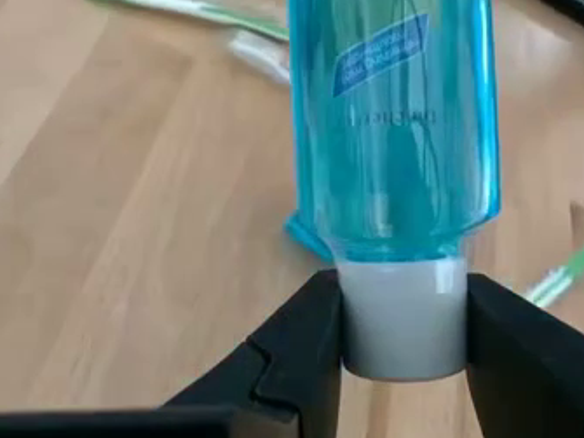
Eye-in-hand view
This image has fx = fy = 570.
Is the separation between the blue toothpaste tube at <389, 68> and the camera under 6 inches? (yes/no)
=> yes
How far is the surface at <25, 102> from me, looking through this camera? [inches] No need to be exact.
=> 11 inches
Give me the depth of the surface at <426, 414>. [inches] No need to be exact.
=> 11 inches
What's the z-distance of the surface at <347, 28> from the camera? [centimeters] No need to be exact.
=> 9 centimeters
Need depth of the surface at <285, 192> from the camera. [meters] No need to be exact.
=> 0.30 meters
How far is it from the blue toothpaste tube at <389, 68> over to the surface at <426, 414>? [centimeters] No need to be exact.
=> 23 centimeters
